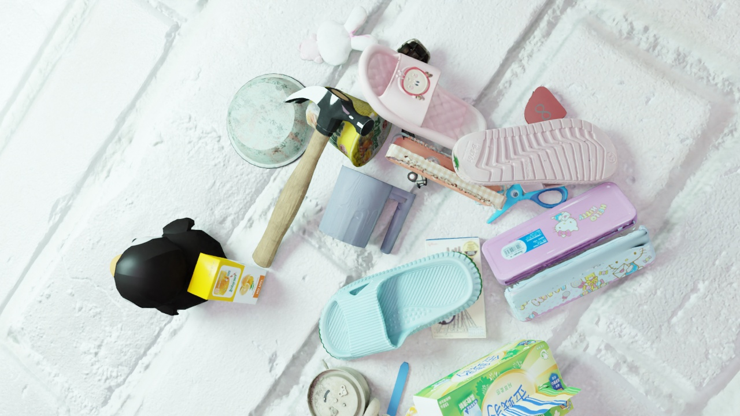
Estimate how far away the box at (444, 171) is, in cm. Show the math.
Opposite edges: (391, 144), (506, 201)
True size ≈ 18.4 cm
Apparent size = √((506 - 391)² + (201 - 144)²) = 128 px
Focal length ≈ 530 px
Distance = focal length · true size / apparent size = 530 · 18.4 / 128 = 76.2 cm
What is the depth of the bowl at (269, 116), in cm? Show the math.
Opposite edges: (269, 73), (269, 168)
True size ≈ 15.3 cm
Apparent size = 168 - 73 = 95 px
Distance = focal length · true size / apparent size = 530 · 15.3 / 95 = 85.4 cm
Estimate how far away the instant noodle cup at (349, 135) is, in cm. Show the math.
Opposite edges: (310, 101), (372, 158)
True size ≈ 12.8 cm
Apparent size = √((372 - 310)² + (158 - 101)²) = 84 px
Distance = focal length · true size / apparent size = 530 · 12.8 / 84 = 80.8 cm
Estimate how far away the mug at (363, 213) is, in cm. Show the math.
Opposite edges: (329, 198), (402, 227)
True size ≈ 11.9 cm
Apparent size = √((402 - 329)² + (227 - 198)²) = 79 px
Distance = focal length · true size / apparent size = 530 · 11.9 / 79 = 79.8 cm
